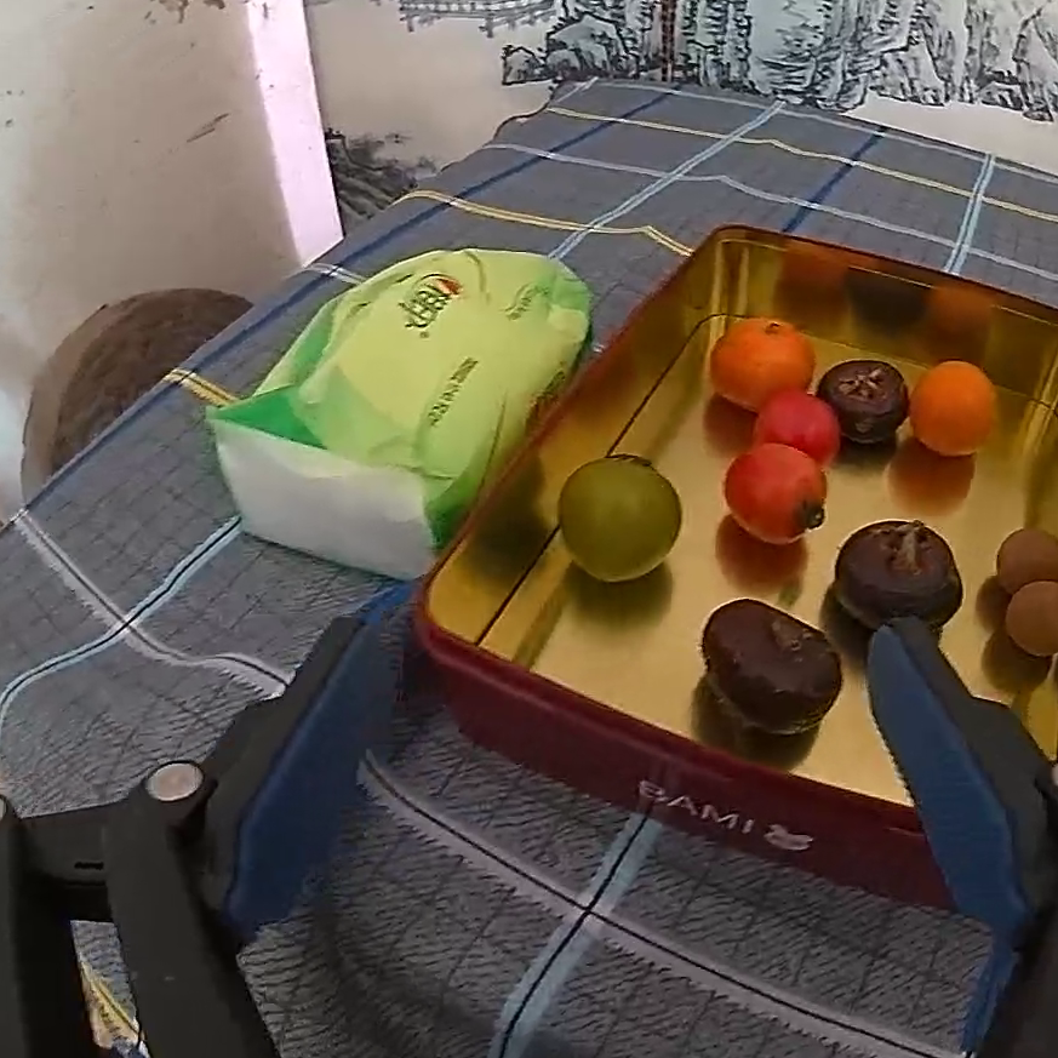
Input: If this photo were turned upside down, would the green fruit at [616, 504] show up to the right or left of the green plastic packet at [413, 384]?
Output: Left.
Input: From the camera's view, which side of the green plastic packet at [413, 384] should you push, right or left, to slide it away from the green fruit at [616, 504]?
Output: Right.
